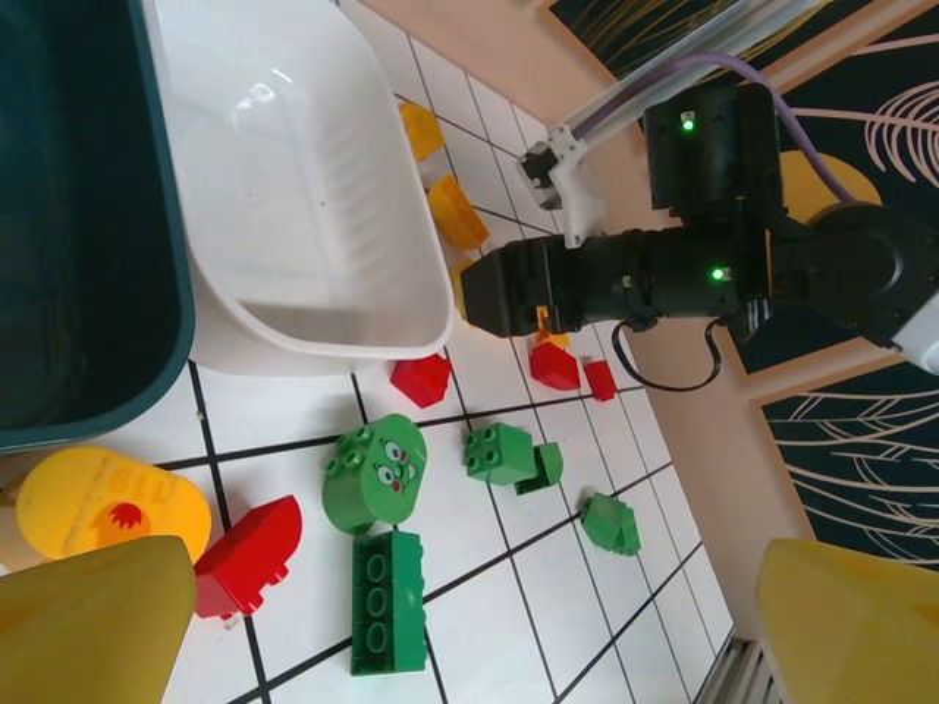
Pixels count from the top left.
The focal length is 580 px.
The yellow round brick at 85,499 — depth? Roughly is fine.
around 19 centimeters
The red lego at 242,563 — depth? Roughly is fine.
around 22 centimeters
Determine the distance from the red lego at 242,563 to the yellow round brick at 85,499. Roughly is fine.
around 6 centimeters
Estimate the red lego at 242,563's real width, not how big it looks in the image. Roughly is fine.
around 3 centimeters
